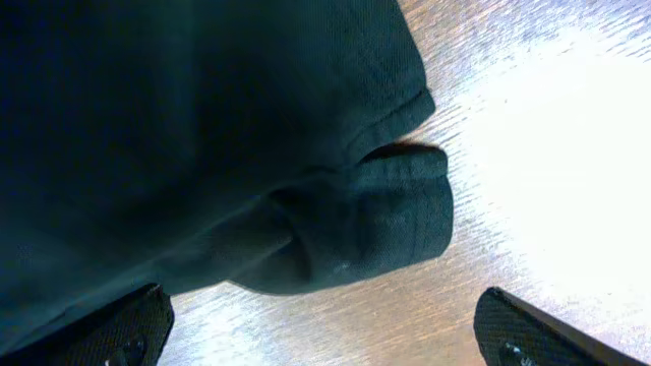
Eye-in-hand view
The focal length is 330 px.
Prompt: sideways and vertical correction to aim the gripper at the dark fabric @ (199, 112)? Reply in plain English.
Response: About 1.9 inches to the left and 1.7 inches up.

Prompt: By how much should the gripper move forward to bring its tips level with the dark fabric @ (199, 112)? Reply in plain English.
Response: About 2.1 inches, forward only.

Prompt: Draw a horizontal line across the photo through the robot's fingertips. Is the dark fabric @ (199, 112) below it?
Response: No.

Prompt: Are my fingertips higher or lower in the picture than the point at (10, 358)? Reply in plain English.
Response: In the picture, the fingertips appear higher than the point at (10, 358).

